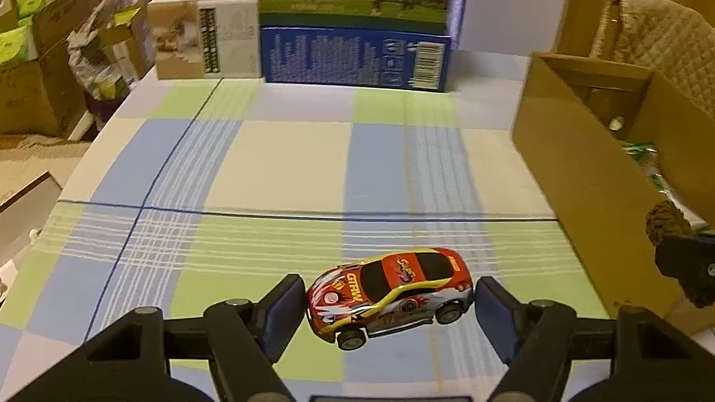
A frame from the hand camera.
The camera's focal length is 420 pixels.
Measured along its longest side, the blue box at [326, 56] is about 279 millimetres.
Between the blue box at [326, 56] and the brown box at [600, 195], the one that lies farther from the camera is the blue box.
